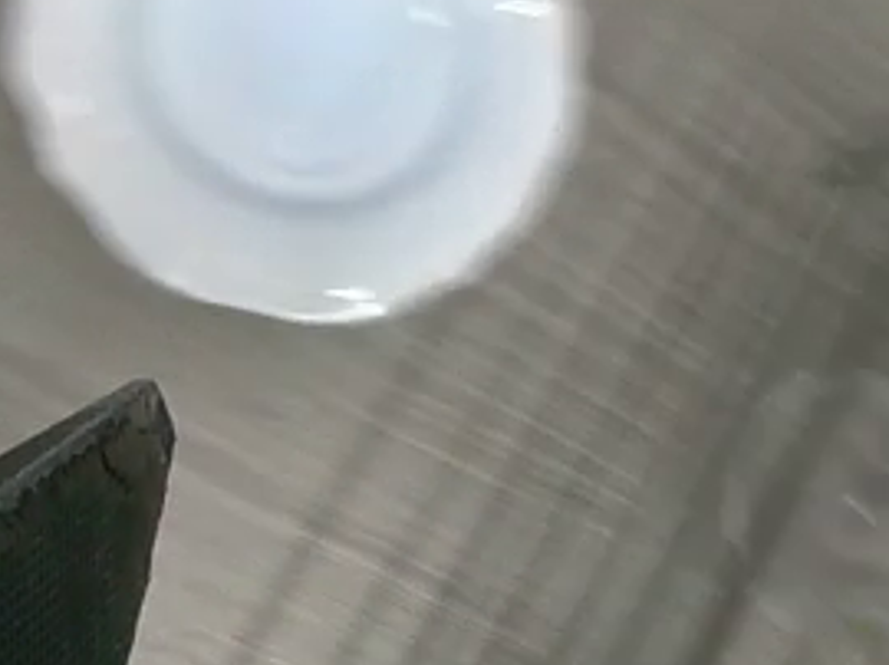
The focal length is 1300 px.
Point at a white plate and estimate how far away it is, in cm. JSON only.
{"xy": [294, 41], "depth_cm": 33.3}
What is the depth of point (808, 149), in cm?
41.8
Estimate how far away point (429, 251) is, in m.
0.34
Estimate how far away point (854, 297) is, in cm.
42.7
